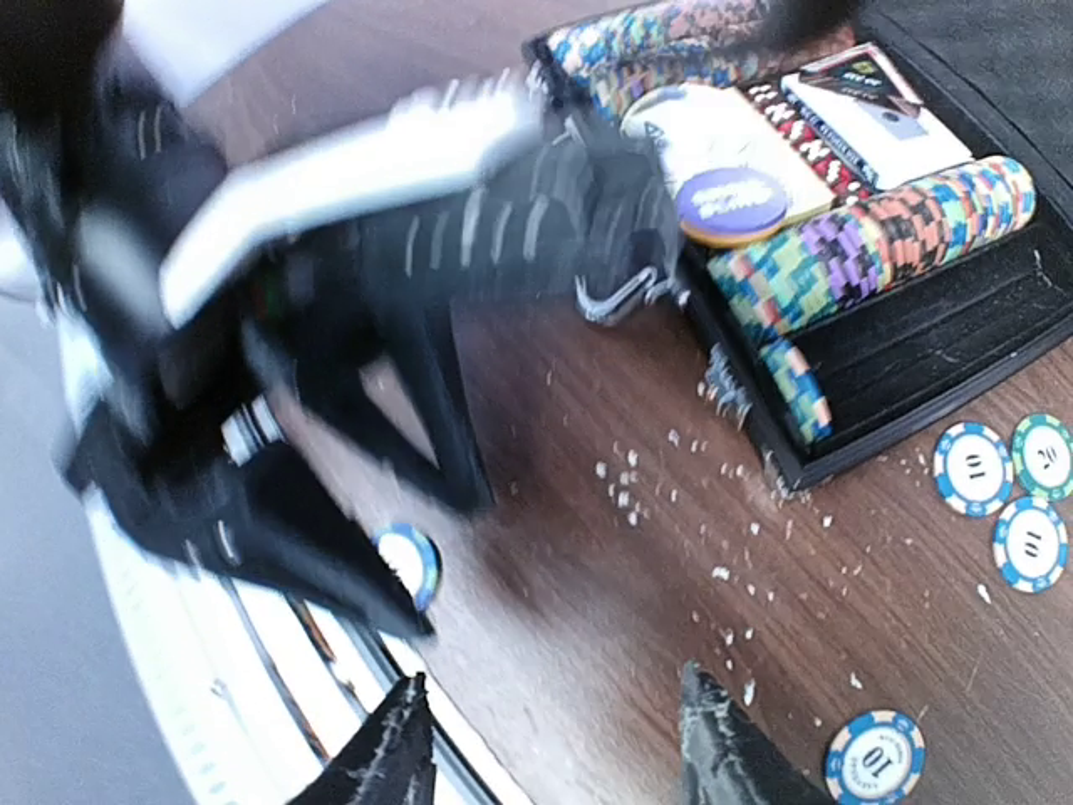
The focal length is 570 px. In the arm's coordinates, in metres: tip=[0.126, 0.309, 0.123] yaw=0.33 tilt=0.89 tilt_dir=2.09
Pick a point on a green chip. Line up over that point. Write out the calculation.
Green chip: at (1030, 435)
Going straight down, the gripper lands at: (625, 677)
Error right in the picture ≈ 0.187 m
Error up in the picture ≈ 0.071 m
Picture right, in the arm's axes = (cos(yaw), sin(yaw)) = (cos(0.33), sin(0.33)) = (0.946, 0.324)
Picture up, in the arm's axes = (-sin(yaw), cos(yaw)) = (-0.324, 0.946)
Move = error right × picture right + error up × picture up = 0.187 × (0.946, 0.324) + 0.071 × (-0.324, 0.946) = (0.154, 0.128) m
Goal = tip + move = (0.126, 0.309) + (0.154, 0.128) = (0.280, 0.437) m
Length of the move = √(0.154² + 0.128²) = 0.200 m
Lined up before the move (within 0.02 m)? 0.200 ≥ 0.02, so no
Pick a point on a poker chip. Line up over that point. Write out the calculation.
Poker chip: at (877, 753)
Going straight down, the gripper lands at: (625, 677)
Error right in the picture ≈ 0.094 m
Error up in the picture ≈ -0.042 m
Picture right, in the arm's axes = (cos(yaw), sin(yaw)) = (cos(0.33), sin(0.33)) = (0.946, 0.324)
Picture up, in the arm's axes = (-sin(yaw), cos(yaw)) = (-0.324, 0.946)
Move = error right × picture right + error up × picture up = 0.094 × (0.946, 0.324) + (-0.042) × (-0.324, 0.946) = (0.103, -0.009) m
Goal = tip + move = (0.126, 0.309) + (0.103, -0.009) = (0.229, 0.300) m
Length of the move = √(0.103² + (-0.009)²) = 0.103 m
Lined up before the move (within 0.02 m)? 0.103 ≥ 0.02, so no
